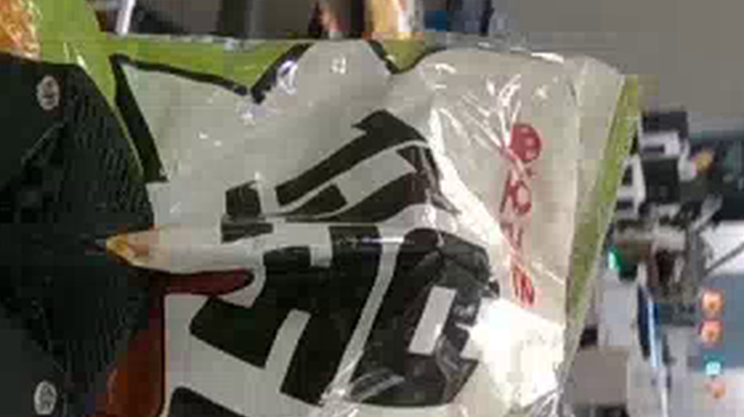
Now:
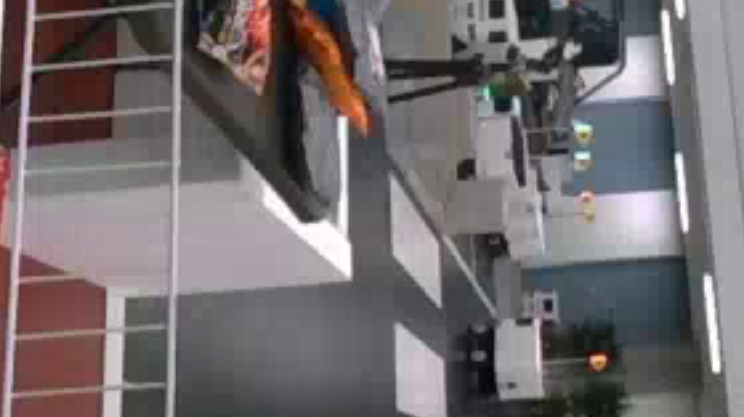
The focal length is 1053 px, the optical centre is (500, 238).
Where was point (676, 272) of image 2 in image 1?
out of view
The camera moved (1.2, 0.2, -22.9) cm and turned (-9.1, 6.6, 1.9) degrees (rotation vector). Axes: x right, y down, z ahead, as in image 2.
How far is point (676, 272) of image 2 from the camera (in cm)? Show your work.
In image 1: out of view, so can't triangulate
Estimated depth ≈ 801.3 cm
